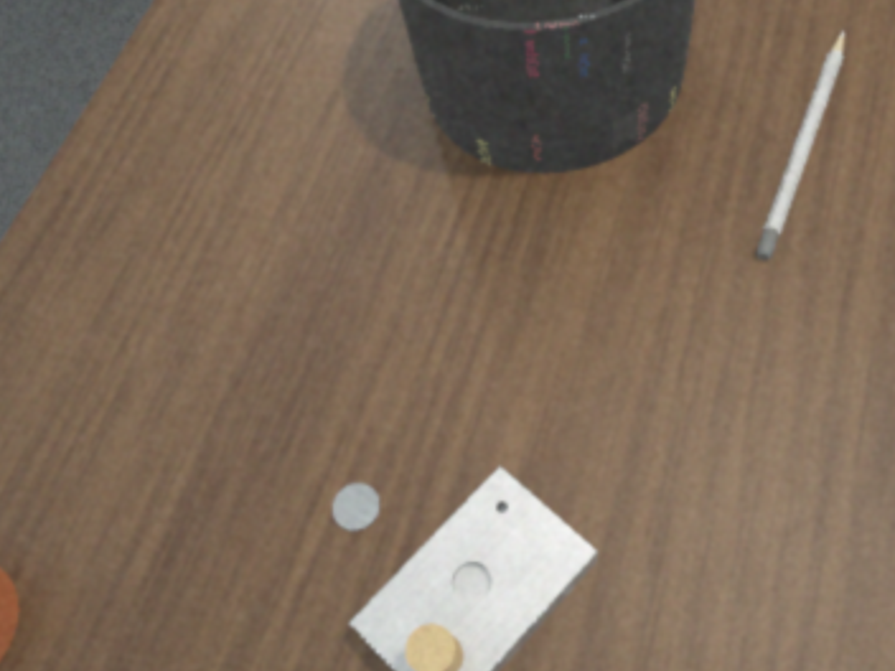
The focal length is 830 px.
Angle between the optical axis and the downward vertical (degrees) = 30°
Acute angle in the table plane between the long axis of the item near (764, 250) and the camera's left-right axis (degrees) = 65°
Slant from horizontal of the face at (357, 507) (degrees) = 0°
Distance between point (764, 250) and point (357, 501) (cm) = 20cm
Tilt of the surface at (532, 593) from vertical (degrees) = 89°
